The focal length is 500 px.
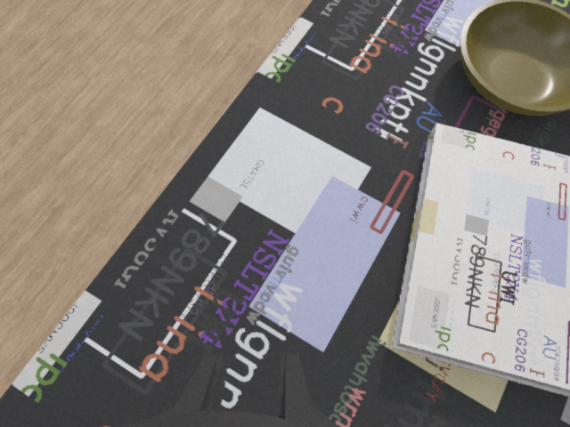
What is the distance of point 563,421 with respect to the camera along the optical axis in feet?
0.76

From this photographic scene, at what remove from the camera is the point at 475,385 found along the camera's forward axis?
0.24 metres

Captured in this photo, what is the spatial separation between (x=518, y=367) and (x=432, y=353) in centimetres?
3.7

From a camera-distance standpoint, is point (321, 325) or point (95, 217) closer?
point (321, 325)

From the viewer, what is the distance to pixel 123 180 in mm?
1241

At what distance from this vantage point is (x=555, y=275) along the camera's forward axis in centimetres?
24.4

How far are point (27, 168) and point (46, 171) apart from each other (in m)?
0.05

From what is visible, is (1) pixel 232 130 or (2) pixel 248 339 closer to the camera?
(2) pixel 248 339

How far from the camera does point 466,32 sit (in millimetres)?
289

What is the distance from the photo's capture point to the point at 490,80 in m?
0.30

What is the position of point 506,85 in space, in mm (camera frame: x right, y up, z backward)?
(132, 76, -301)

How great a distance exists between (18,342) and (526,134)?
1109 millimetres

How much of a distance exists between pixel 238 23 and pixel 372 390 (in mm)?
1381

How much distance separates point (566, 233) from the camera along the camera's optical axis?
0.830 feet

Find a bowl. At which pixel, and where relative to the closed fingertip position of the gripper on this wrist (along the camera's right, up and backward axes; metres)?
[519,55], offset (0.153, 0.136, -0.185)

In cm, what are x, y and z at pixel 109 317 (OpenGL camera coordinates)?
(-8.3, -4.9, -24.0)

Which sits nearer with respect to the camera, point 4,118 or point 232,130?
point 232,130

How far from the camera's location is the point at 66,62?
136.7cm
